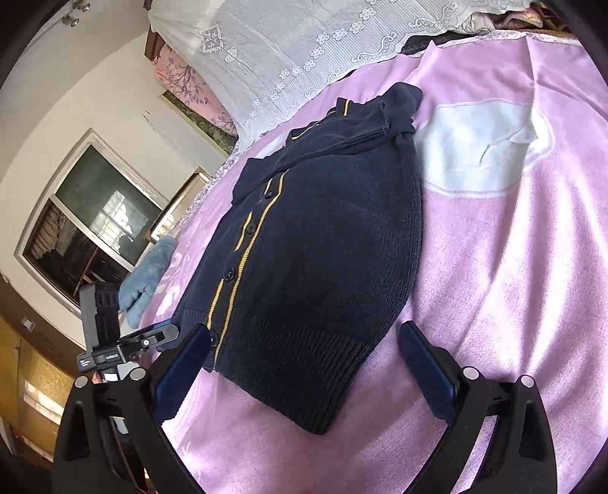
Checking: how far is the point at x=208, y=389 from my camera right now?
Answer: around 6.5 in
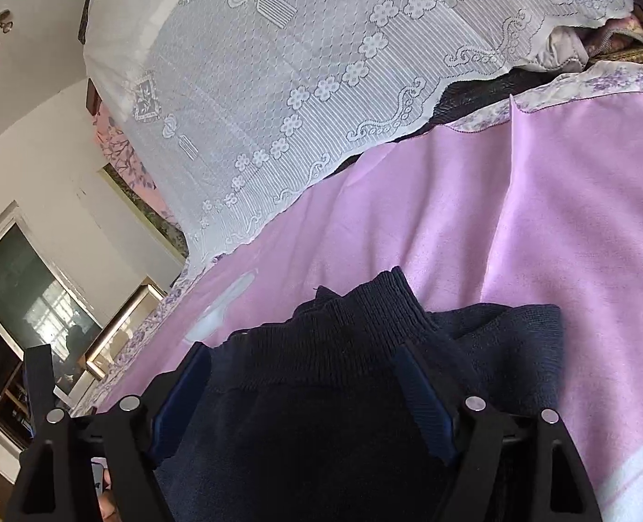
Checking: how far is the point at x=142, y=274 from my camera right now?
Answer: around 54.0 in
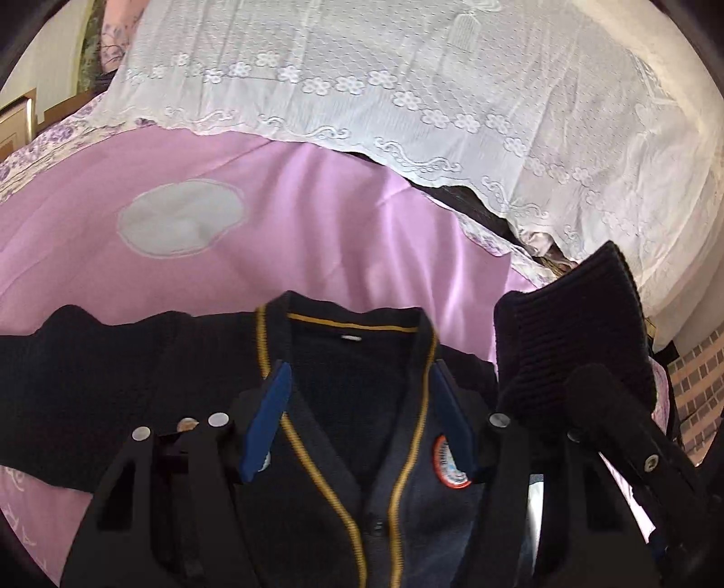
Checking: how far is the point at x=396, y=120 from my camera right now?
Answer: around 17.2 in
